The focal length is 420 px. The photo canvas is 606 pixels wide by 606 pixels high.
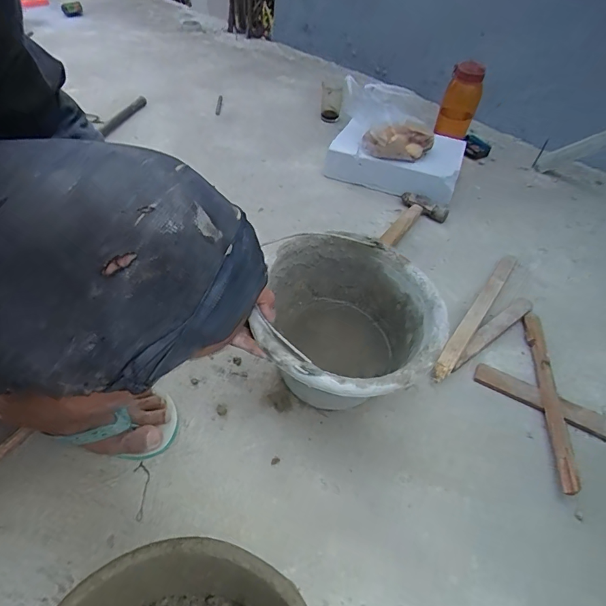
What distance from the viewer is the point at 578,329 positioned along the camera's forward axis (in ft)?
2.459

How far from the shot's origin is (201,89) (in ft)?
4.825

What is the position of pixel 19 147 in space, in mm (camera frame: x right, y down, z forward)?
(-166, -91, 246)

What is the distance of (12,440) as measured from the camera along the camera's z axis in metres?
0.546

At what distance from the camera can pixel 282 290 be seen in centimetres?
63.1

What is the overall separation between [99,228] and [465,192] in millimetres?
1044

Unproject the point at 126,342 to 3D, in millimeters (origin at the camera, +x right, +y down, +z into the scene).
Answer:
(-94, 21, 224)

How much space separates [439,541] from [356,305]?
0.338 meters

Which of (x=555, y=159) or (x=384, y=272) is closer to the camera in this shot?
(x=384, y=272)

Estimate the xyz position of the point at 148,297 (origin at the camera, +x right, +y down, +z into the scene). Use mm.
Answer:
(-78, -3, 212)

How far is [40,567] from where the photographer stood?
0.467 m

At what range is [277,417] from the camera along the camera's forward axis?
606 mm

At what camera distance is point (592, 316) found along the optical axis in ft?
2.527

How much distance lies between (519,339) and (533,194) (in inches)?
19.87

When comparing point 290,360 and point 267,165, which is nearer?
point 290,360

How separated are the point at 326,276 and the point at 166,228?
47.0 cm

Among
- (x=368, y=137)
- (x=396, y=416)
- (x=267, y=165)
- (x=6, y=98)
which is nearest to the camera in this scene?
(x=6, y=98)

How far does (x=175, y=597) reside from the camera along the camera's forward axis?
0.382 meters

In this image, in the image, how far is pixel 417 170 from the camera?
957 millimetres

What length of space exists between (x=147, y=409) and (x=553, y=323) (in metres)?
0.697

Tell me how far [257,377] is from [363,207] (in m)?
0.496

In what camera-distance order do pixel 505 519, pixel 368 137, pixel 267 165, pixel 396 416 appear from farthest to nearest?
pixel 267 165
pixel 368 137
pixel 396 416
pixel 505 519
